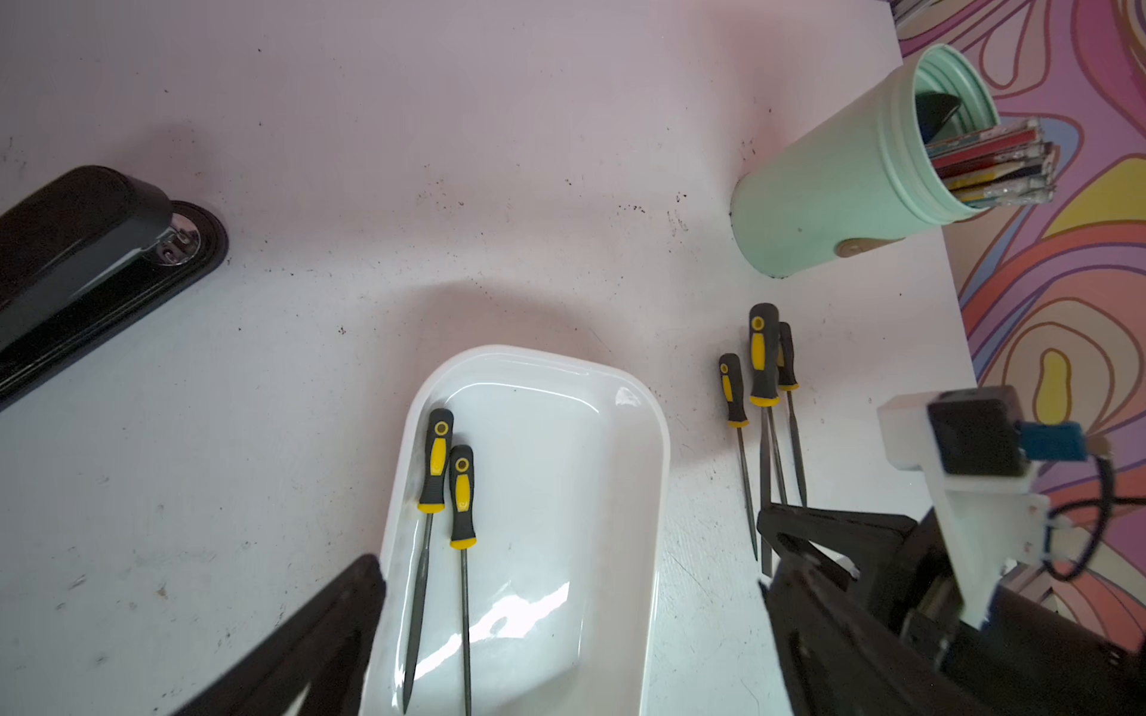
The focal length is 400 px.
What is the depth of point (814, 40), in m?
0.47
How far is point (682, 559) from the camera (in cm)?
33.4
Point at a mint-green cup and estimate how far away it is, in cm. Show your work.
Position in the image: (853, 182)
Edges: (829, 119), (910, 234)
Size in pixels = sqrt((910 - 829)^2 + (234 - 119)^2) = 141 px
True size: about 9.9 cm
Distance = focal length * true size / size in pixels = 400 * 9.9 / 141 = 28.1 cm
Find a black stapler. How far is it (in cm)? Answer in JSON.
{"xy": [105, 247], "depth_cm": 18.2}
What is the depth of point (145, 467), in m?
0.22
